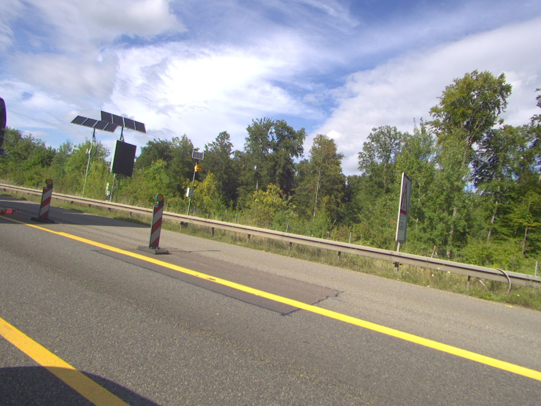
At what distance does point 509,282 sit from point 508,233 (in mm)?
49753

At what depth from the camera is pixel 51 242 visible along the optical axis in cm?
863

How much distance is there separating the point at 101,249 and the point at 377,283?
273 inches

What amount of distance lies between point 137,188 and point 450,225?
30.4 meters

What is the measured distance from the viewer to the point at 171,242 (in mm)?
11347

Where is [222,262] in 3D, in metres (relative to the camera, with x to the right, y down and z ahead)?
(-1.23, 1.47, 8.69)

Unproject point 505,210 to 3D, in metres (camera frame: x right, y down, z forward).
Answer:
(38.35, 1.11, 52.12)

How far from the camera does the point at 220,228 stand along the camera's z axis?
14.1 m

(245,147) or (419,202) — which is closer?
(419,202)

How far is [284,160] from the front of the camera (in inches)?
2777

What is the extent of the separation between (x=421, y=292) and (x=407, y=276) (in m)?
1.77

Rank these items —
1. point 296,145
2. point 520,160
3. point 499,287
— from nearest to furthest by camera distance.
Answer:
point 499,287 → point 520,160 → point 296,145

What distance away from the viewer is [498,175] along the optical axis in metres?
53.1

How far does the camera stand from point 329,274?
8.80 metres

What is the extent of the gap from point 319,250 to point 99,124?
20811mm

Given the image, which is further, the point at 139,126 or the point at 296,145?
the point at 296,145

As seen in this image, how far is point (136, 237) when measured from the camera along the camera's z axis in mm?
11505

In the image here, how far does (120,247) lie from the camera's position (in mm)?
9139

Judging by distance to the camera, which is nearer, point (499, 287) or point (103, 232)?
point (499, 287)

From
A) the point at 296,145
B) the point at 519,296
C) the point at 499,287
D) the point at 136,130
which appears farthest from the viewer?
the point at 296,145

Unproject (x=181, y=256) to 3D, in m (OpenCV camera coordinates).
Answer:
(-2.31, 1.35, 8.85)

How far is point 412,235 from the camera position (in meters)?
17.9

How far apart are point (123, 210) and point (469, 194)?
20948 mm
